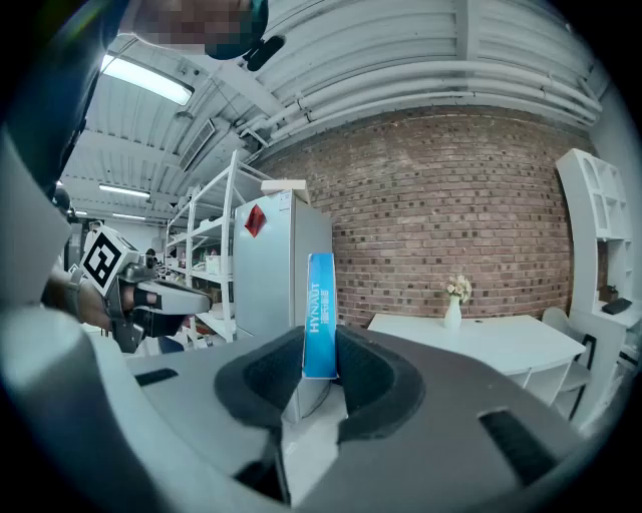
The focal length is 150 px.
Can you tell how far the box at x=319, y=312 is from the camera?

110 mm

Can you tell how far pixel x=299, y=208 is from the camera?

816 mm

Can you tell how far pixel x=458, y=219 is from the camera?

815 mm

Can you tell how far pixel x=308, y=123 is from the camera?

1204 mm

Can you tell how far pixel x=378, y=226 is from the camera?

1099 mm

